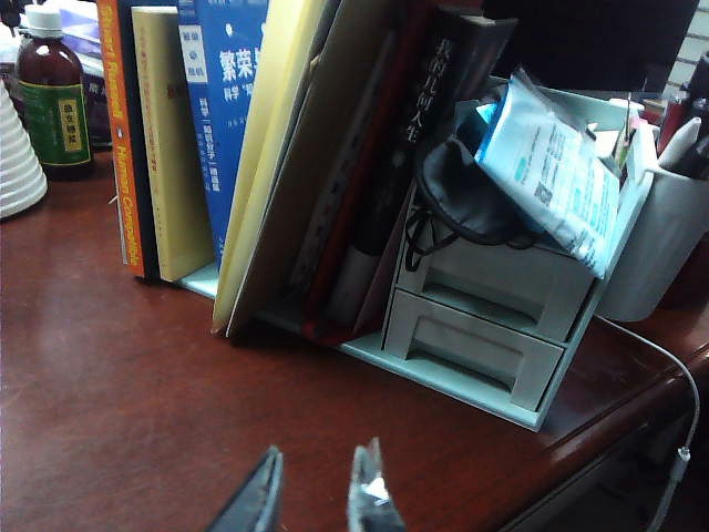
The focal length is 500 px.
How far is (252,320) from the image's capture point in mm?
398

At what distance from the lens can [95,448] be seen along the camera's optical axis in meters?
0.29

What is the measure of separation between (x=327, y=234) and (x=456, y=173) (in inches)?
4.28

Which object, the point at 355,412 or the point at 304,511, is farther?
the point at 355,412

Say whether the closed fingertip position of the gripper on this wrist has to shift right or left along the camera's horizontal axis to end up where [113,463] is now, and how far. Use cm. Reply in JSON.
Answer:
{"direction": "left", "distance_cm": 12.8}

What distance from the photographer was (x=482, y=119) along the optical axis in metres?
0.30

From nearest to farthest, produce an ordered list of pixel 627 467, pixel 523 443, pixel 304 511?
pixel 304 511
pixel 523 443
pixel 627 467

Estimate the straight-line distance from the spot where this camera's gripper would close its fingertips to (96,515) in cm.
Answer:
22.1

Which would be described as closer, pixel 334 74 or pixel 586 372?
pixel 334 74

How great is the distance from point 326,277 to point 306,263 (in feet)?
0.08

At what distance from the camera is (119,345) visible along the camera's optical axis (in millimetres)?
361

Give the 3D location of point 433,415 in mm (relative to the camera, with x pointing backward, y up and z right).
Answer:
(-345, -103, 50)

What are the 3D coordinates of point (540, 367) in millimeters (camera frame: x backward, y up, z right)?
(-333, -68, 118)

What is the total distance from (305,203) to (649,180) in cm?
20.7

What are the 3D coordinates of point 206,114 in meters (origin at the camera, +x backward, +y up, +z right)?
(-0.353, 0.105, -0.108)

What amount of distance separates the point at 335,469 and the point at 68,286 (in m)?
0.27

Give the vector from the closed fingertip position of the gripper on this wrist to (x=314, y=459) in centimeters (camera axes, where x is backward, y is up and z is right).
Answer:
(-20.6, -7.9, -1.9)

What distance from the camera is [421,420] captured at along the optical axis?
340mm

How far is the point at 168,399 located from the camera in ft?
1.07

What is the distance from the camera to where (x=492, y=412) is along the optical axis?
0.35 meters

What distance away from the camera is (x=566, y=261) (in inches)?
11.67

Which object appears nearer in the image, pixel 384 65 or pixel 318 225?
pixel 384 65

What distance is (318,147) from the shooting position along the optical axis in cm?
31.6

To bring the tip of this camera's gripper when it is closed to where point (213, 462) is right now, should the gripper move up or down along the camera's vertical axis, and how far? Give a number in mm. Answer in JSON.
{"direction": "down", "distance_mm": 77}

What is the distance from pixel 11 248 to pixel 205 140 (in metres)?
0.23

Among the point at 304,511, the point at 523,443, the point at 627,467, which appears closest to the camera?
the point at 304,511

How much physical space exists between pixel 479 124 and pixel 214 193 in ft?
0.65
